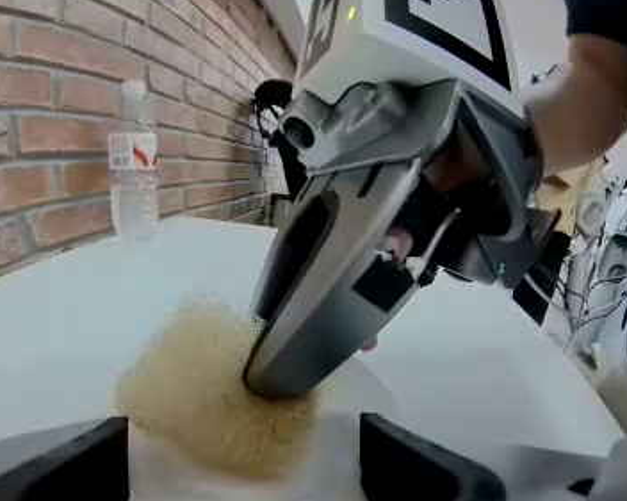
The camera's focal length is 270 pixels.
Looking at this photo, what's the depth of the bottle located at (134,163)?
30.9cm

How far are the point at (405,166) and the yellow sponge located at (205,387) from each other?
12.6cm

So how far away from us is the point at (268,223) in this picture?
128.9cm

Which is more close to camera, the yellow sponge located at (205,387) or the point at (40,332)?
the yellow sponge located at (205,387)

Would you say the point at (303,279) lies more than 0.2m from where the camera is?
nope

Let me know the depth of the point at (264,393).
11.2cm

